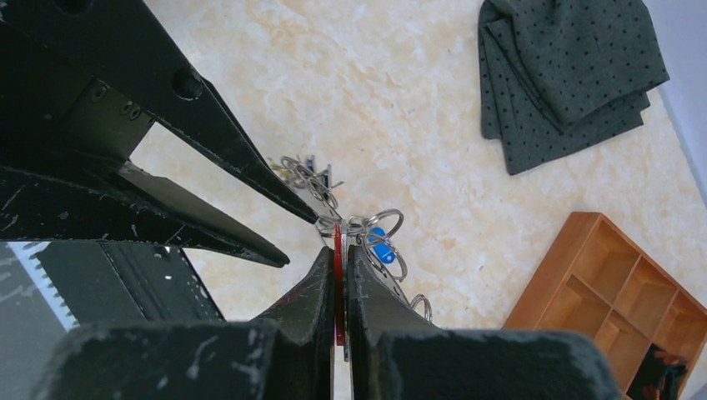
The camera is separated from the spot at pixel (517, 260) by 49 cm.
In this image, the depth of the spot at pixel (444, 341) is roughly 3 cm.
Between the spot at pixel (17, 125) and the spot at pixel (382, 95), the more distant from the lens is the spot at pixel (382, 95).
Weighing the spot at pixel (501, 50) against the spot at pixel (72, 42) for camera distance, the nearer is the spot at pixel (72, 42).
From where the picture was taken, the spot at pixel (644, 329) is about 50 cm away.
